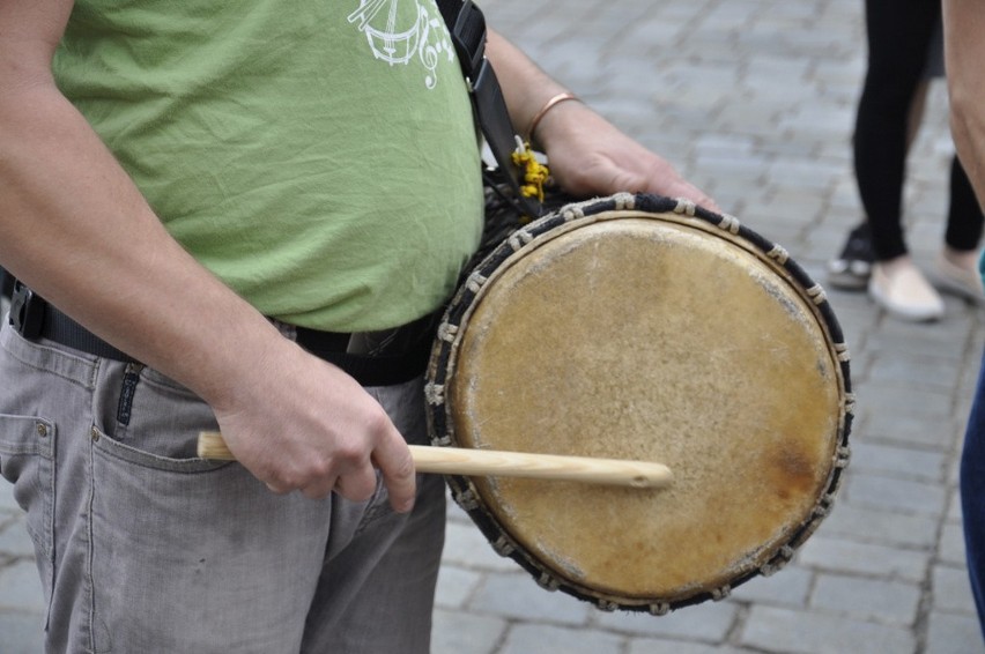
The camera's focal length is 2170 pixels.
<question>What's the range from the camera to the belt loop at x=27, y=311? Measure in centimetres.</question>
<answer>181.8 cm</answer>
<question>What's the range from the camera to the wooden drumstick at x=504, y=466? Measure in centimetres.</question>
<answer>182.2 cm</answer>
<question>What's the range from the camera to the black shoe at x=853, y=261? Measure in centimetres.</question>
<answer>412.9 cm</answer>
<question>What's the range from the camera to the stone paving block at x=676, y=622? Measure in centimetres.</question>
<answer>294.2 cm</answer>
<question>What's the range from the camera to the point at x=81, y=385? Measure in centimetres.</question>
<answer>179.7 cm</answer>
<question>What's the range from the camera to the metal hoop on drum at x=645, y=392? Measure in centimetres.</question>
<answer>190.7 cm</answer>
